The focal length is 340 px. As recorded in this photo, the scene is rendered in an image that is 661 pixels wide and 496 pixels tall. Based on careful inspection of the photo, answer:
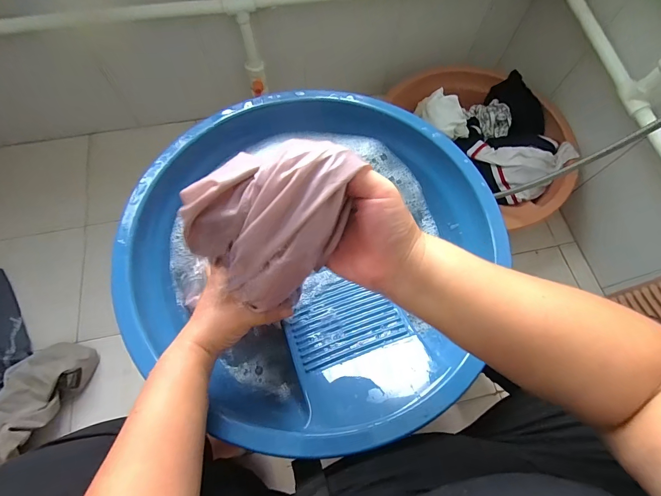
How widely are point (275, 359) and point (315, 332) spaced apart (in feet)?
0.230

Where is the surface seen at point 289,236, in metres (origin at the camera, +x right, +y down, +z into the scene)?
(-0.029, -0.008, 0.240)

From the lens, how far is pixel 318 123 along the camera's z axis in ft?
1.833

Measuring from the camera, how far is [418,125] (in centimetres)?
51.7

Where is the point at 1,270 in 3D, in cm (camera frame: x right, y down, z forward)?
(-80.4, 5.6, 83.9)

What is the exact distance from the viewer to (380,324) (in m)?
0.434

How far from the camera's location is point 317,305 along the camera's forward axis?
46.7 centimetres

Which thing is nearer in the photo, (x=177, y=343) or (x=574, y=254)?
(x=177, y=343)

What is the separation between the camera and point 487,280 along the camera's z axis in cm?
24.5

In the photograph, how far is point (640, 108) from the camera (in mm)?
659

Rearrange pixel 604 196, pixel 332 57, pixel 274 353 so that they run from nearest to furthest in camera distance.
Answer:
1. pixel 274 353
2. pixel 604 196
3. pixel 332 57

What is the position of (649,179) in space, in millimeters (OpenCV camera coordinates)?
(639, -136, 688)

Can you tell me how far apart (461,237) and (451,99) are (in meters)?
0.468

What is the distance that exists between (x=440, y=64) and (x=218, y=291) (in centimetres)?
103.1

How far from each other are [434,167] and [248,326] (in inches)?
14.11

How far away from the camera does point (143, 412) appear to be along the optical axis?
0.935 ft

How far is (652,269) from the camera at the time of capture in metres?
0.757

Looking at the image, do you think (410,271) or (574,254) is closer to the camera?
(410,271)

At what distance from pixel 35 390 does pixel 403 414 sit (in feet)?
2.452

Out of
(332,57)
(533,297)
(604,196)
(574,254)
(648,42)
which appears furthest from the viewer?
(332,57)

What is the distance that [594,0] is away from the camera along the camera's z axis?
30.66 inches

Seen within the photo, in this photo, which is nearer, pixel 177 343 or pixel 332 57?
pixel 177 343

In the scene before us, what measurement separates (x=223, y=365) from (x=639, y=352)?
1.387 feet
